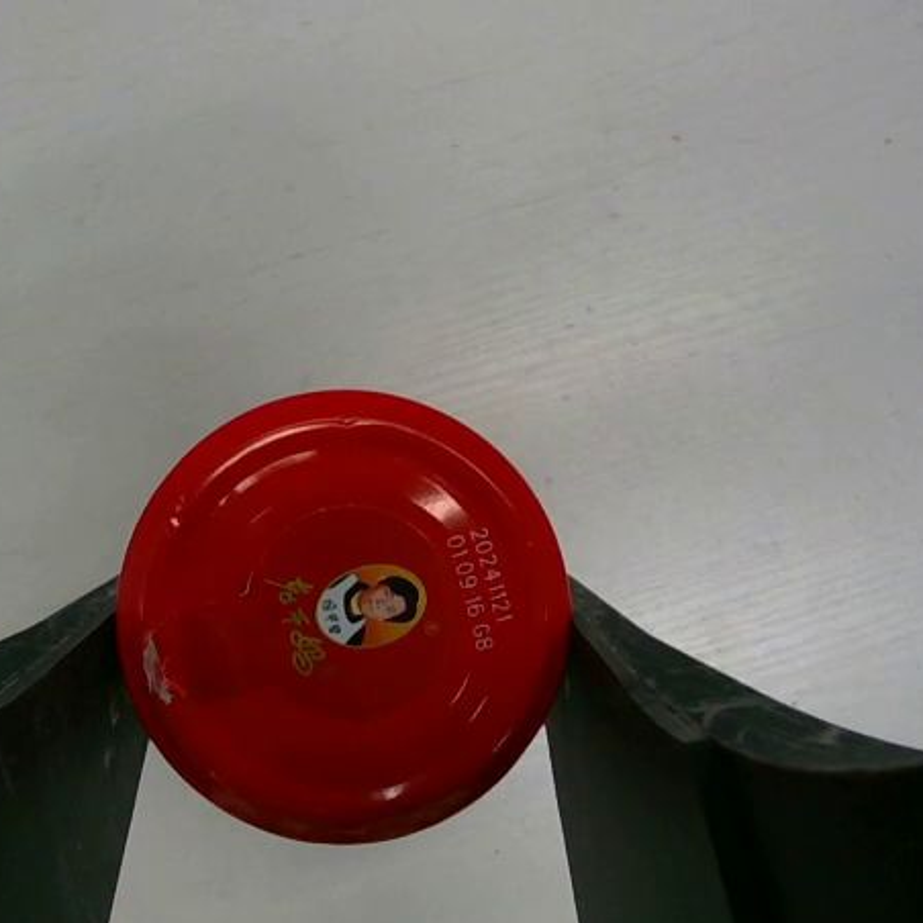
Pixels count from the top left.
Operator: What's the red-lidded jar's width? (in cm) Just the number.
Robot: 6.3
